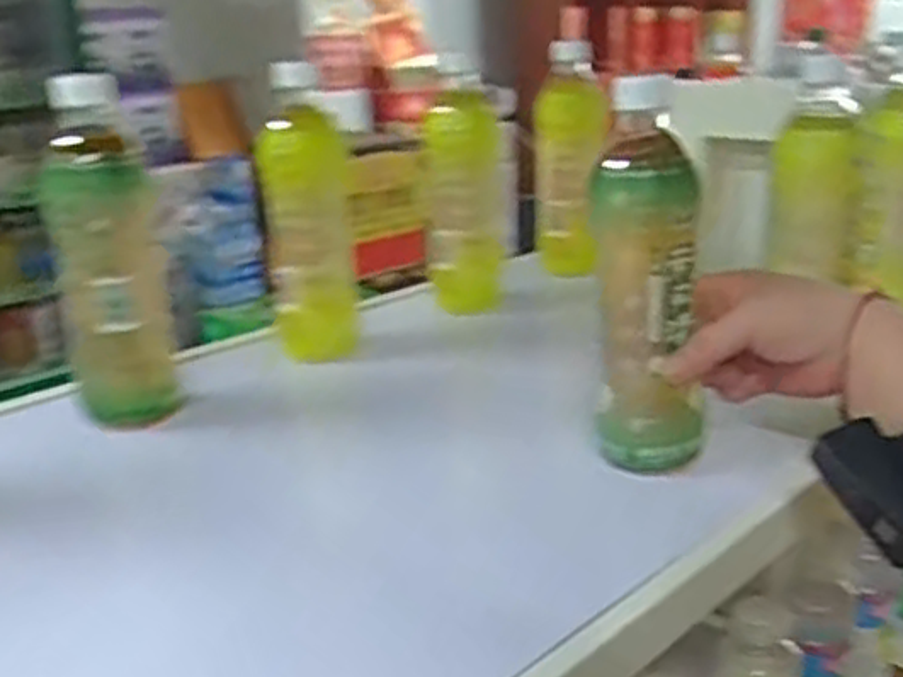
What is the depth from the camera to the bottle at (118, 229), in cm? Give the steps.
Edge pixels: (73, 74), (139, 427)
True size parallel to the image plane ≈ 23.1 cm
Size in the image = √((139 − 73)² + (427 − 74)²) = 359 px
Focal length ≈ 1040 px
Depth = focal length × true size / size in the image = 1040 × 23.1 / 359 = 66.9 cm
